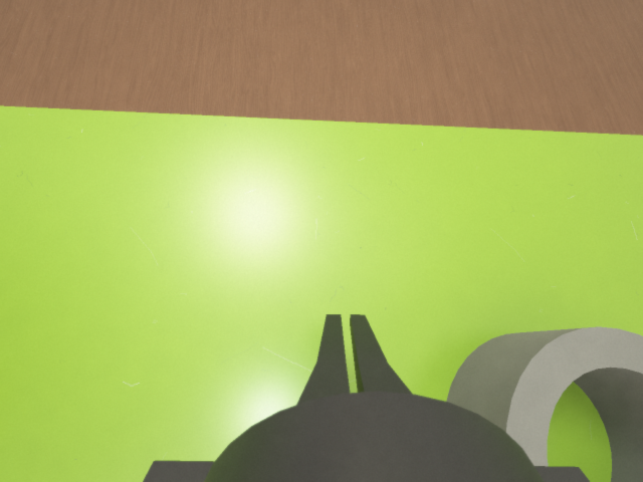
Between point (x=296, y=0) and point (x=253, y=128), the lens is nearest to point (x=253, y=128).
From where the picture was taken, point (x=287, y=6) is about 53 inches away.
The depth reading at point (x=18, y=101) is 41 inches.
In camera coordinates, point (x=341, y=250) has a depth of 7 inches.
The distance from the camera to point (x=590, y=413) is 7 inches.
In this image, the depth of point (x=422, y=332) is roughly 7 inches.
